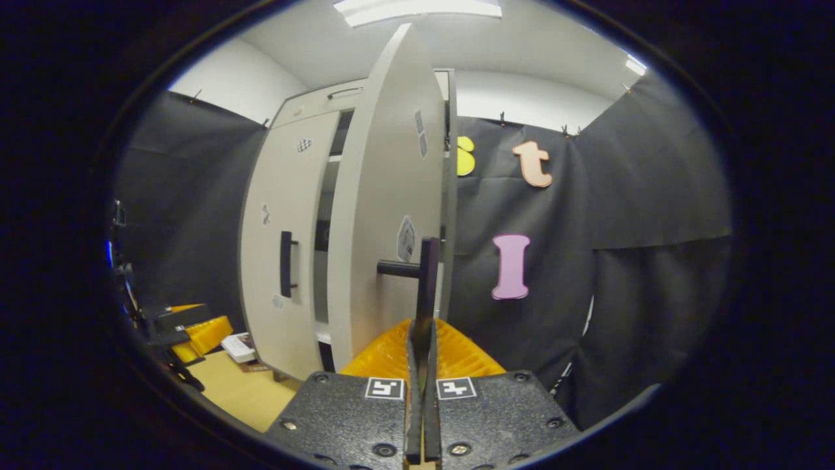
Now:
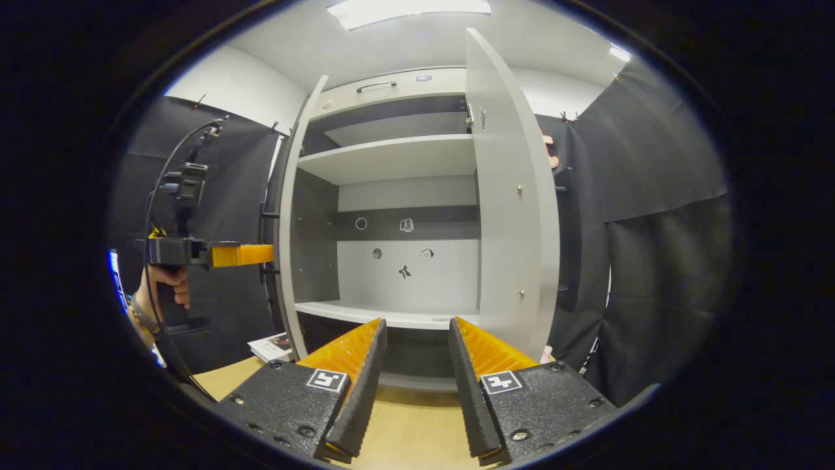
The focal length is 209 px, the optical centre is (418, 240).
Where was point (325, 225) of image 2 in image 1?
hidden
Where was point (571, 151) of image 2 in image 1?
[567, 168]
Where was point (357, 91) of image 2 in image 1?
[329, 97]
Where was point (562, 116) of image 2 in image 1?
[563, 130]
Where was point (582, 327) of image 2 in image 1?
[556, 352]
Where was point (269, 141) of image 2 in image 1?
[257, 139]
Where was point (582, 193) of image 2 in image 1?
[572, 215]
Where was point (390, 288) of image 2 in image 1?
hidden
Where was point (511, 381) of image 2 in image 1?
on the gripper
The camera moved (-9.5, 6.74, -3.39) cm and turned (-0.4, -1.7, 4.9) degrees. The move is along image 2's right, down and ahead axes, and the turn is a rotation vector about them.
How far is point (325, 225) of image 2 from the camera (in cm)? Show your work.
Same point in image 1: hidden, so can't triangulate
Estimated depth ~ 70.0 cm
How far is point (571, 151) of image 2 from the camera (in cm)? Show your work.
Same point in image 1: (567, 168)
Lens distortion: too large to triangulate
Estimated depth ~ 80.2 cm
